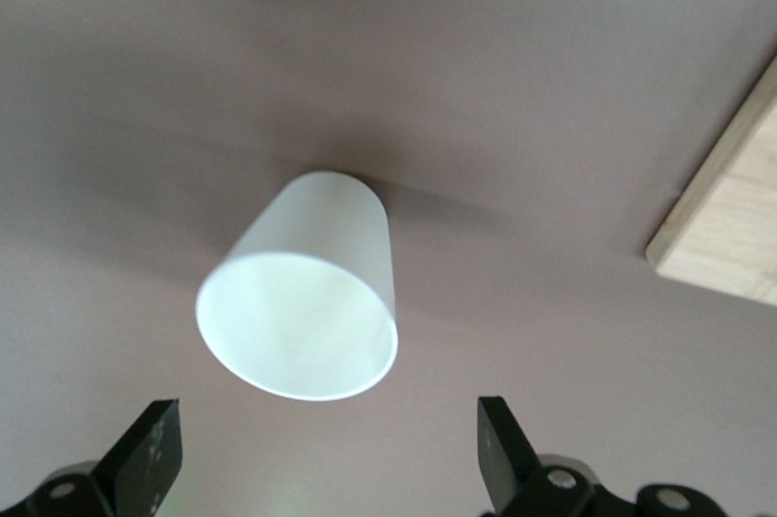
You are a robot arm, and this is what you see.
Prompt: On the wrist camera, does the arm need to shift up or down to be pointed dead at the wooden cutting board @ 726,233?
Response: up

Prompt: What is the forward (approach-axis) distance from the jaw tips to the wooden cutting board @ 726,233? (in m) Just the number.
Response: 0.058

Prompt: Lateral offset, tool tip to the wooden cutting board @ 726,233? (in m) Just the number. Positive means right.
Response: 0.170

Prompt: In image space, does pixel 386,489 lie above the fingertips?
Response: no

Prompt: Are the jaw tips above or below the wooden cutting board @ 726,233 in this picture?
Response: below

